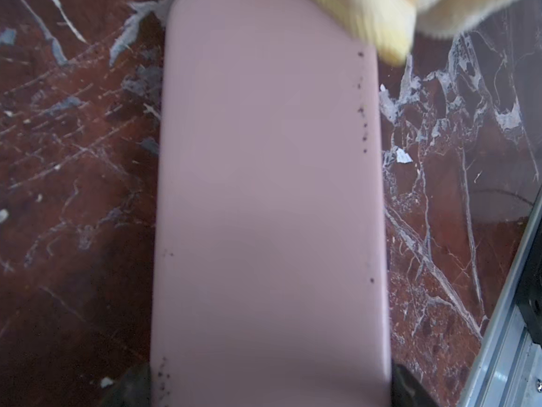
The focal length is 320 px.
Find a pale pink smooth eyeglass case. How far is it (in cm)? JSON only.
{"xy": [271, 362], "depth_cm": 8.6}
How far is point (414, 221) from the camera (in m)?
0.206
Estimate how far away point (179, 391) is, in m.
0.087
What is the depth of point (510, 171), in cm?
29.8
